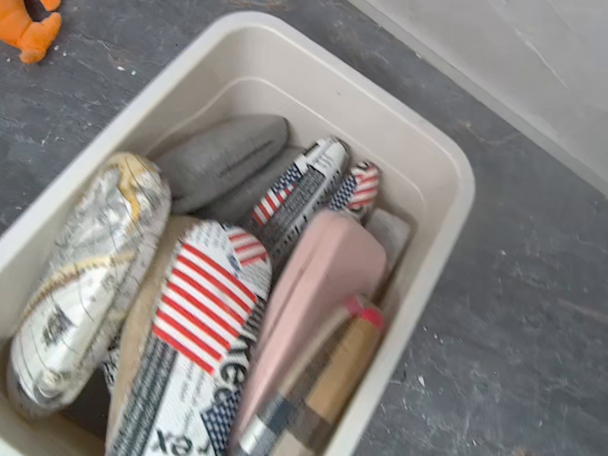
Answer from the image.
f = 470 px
Operator: Can you tell how far the spot at (492,151) is from the camera in cm? Tell me briefly.
Robot: Somewhere near 58.0 centimeters.
Operator: Can you tell how far the plaid case at pixel (289,432) is from the camera in cm? Tell me briefly.
Robot: Somewhere near 25.5 centimeters.
Operator: Can you tell how far the spot at (380,26) is from the camera in cm? Tell me briefly.
Robot: Somewhere near 62.2 centimeters.
